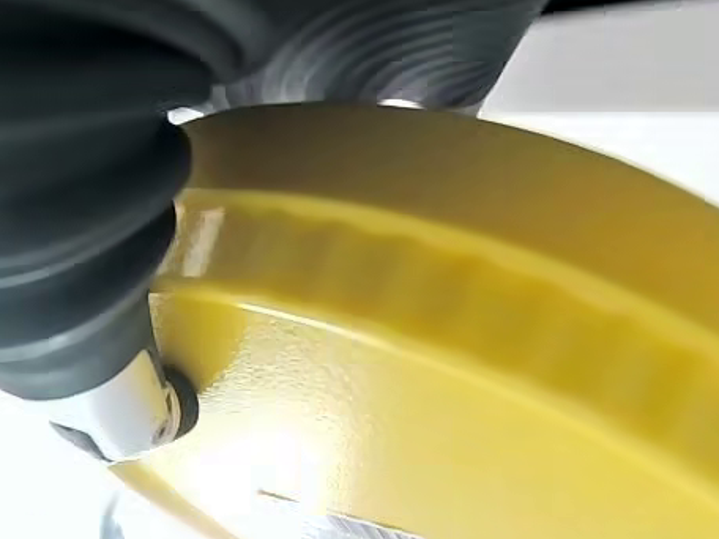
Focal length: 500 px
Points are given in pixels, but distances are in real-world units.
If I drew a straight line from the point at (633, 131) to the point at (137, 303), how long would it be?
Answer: About 0.222 meters
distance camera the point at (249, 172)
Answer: About 0.082 meters
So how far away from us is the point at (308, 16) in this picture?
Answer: About 0.072 meters
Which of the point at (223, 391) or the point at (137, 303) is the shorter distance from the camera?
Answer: The point at (137, 303)
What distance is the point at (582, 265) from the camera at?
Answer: About 0.070 meters
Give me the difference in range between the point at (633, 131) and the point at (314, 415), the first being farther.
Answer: About 0.135 meters
